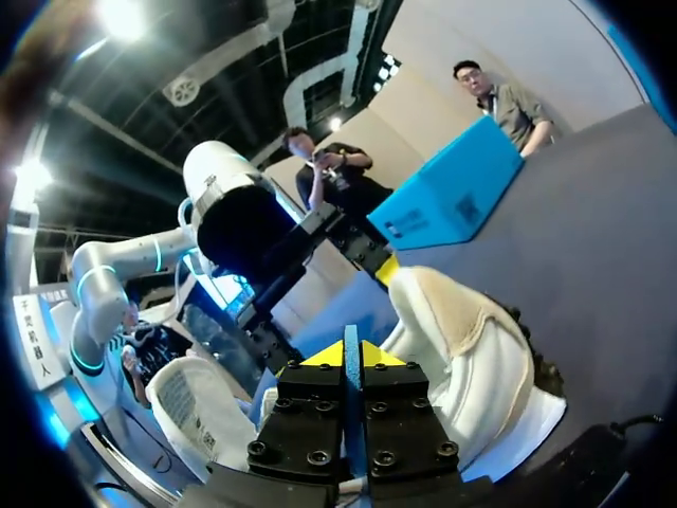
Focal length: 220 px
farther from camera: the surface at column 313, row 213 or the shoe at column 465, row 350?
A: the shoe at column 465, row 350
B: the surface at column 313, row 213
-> B: the surface at column 313, row 213
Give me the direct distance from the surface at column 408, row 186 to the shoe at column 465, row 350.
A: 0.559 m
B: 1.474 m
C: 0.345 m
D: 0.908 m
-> C: 0.345 m
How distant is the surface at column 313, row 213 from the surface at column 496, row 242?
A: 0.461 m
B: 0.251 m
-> B: 0.251 m
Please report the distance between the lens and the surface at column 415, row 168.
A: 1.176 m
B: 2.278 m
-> B: 2.278 m
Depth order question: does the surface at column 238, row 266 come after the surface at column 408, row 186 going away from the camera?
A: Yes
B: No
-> B: No
